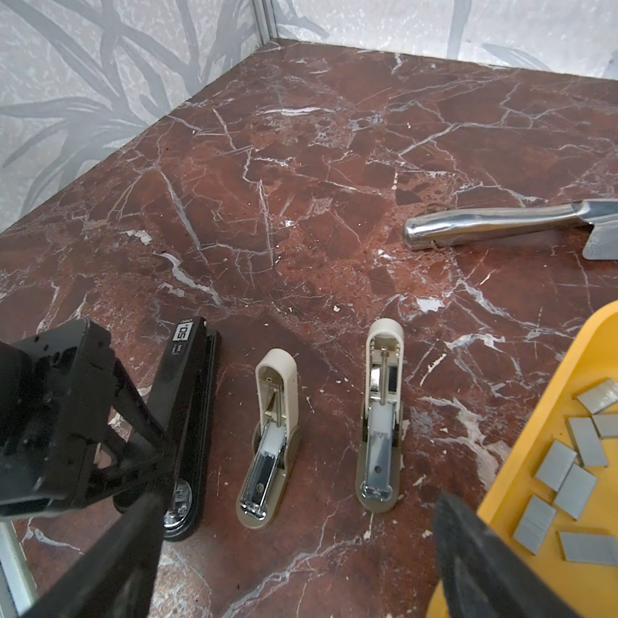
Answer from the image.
<question>Viewed in portrait after an anticlockwise quarter-turn, does the yellow tray @ <562, 385> lie toward the bottom or top?</question>
<answer>top</answer>
<question>Scanning the photo bottom row first and moving up, which gets encountered later, the black stapler @ <187, 407> or the shiny metal trowel @ <615, 224>?</question>
<answer>the shiny metal trowel</answer>
<question>If a vertical line swept across the image from left to right, which would it hit last: the black stapler @ <187, 407> or the shiny metal trowel @ <615, 224>?</question>
<answer>the shiny metal trowel</answer>
